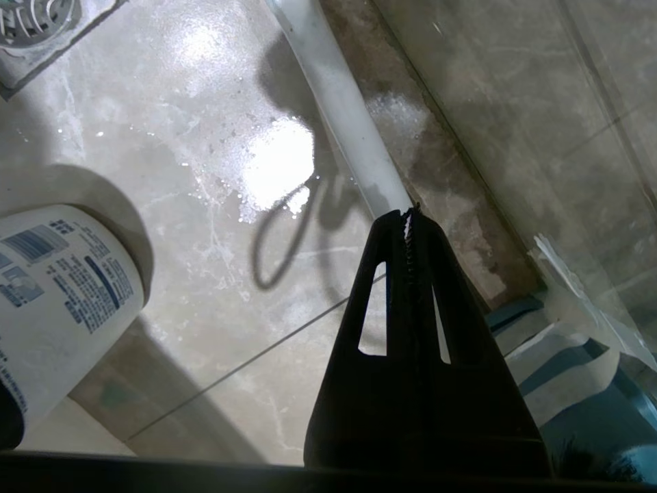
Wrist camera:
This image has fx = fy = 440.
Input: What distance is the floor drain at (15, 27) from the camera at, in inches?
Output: 11.4 inches
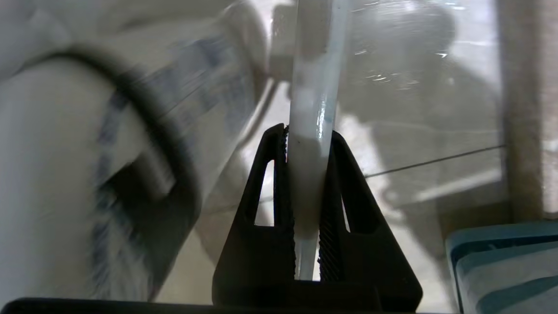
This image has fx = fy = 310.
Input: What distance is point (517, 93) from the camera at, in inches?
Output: 9.0 inches
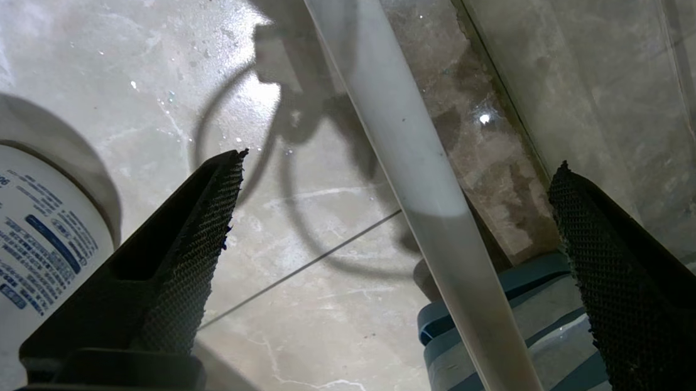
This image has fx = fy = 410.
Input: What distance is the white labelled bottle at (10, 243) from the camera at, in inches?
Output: 7.4 inches
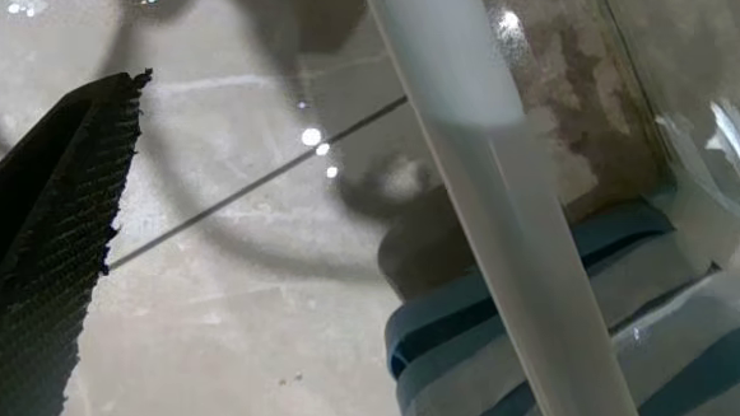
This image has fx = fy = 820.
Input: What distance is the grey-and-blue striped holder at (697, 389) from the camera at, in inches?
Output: 7.7 inches
